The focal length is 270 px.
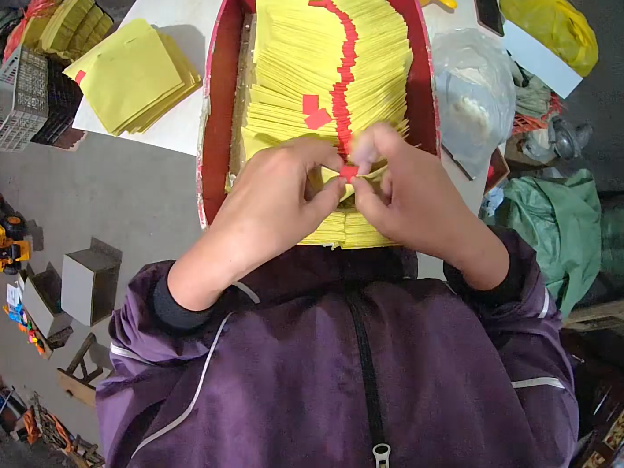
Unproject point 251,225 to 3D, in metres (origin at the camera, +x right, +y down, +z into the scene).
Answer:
(-0.043, -0.006, 0.187)

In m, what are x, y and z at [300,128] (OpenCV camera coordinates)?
(-0.011, -0.107, 0.259)

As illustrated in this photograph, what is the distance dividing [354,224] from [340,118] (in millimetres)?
112

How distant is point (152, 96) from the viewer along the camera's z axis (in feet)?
0.963

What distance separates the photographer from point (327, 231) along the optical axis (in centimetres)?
26.9

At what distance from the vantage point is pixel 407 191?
0.200 metres

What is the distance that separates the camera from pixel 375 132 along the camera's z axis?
20.0 centimetres

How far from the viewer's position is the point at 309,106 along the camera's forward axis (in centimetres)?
25.5

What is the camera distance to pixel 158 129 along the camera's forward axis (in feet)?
1.208

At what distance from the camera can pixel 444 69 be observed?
1.244ft

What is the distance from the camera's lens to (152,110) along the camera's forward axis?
1.060ft

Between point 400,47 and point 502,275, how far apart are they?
0.903 ft

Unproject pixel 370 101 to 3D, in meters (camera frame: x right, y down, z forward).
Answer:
(0.062, -0.141, 0.259)

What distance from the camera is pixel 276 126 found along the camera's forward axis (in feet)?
0.846
